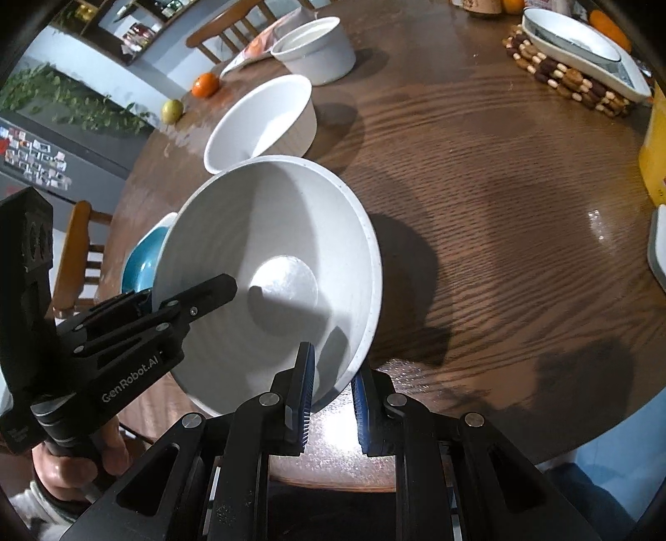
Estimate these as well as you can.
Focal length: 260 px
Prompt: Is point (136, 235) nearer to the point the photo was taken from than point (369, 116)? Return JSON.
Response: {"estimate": false}

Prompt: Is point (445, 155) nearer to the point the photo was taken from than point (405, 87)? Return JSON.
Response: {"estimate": true}

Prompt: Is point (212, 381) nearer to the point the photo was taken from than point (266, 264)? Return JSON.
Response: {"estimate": true}

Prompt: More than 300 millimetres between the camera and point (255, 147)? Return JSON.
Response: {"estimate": false}

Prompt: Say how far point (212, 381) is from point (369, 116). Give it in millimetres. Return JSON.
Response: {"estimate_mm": 236}

